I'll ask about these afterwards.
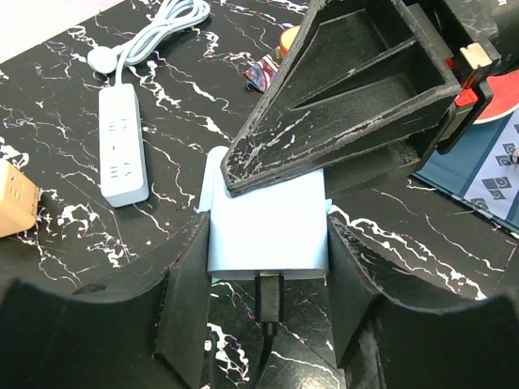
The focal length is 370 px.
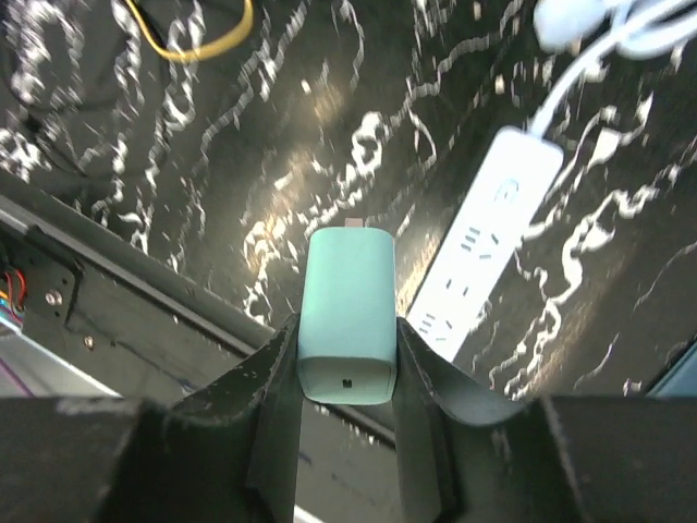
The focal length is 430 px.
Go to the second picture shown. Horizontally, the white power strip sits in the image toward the right.
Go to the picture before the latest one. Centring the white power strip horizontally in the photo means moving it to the right.
